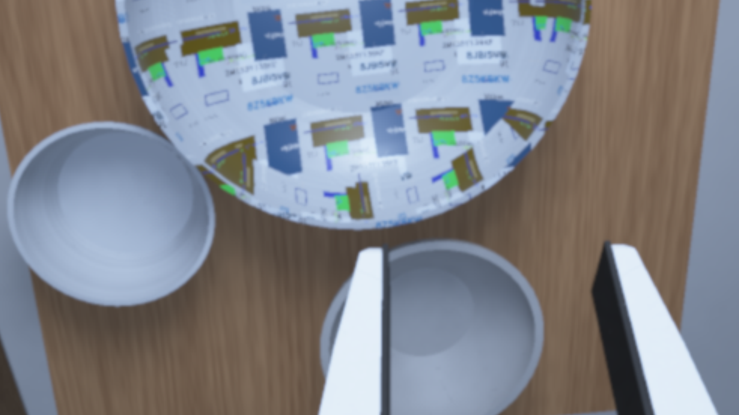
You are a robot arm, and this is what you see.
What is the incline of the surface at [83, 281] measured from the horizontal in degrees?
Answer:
72
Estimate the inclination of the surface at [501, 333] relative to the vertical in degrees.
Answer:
45
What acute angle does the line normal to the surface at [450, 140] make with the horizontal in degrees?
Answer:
49
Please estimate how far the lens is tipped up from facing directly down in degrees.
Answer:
22
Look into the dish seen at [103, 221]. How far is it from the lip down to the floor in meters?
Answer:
0.033
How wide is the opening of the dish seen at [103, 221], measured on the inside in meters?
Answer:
0.094
